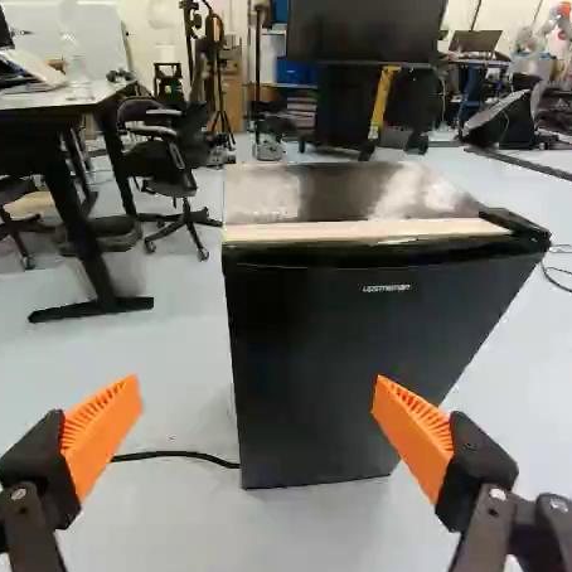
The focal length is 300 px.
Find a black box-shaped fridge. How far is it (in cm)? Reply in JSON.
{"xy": [373, 366], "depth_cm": 55.0}
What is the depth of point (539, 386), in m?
1.186
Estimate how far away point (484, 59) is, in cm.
448.1
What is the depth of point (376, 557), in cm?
73.6
